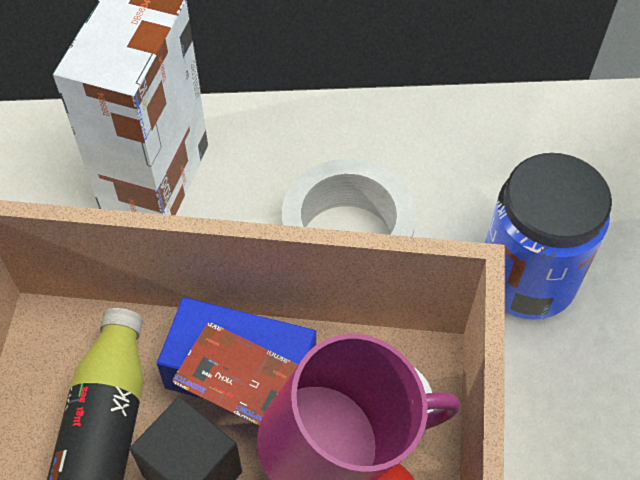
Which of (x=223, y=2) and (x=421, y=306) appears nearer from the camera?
(x=421, y=306)

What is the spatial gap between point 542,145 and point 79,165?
0.408m

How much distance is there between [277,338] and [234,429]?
0.255 feet

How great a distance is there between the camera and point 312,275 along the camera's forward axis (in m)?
0.706

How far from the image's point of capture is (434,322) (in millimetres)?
749

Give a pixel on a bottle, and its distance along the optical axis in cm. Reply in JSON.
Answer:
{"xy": [102, 404], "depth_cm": 67.6}

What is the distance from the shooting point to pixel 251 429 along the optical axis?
719 millimetres

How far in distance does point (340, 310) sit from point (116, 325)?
0.169 metres

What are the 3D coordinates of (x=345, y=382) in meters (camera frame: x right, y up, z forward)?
(0.017, -0.094, 0.640)

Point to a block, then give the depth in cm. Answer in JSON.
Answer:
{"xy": [185, 447], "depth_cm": 64.6}

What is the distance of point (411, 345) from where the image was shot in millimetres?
756

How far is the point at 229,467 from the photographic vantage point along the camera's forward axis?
0.667 meters

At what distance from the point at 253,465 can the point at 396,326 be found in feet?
0.509

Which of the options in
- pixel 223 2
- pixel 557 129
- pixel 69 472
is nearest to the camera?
pixel 69 472

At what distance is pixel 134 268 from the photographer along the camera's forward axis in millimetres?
724

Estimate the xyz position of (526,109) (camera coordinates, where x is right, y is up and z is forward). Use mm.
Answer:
(188, 119, 883)

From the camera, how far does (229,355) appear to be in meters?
0.691

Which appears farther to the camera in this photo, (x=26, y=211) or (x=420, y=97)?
(x=420, y=97)

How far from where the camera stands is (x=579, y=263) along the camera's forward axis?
0.698 meters
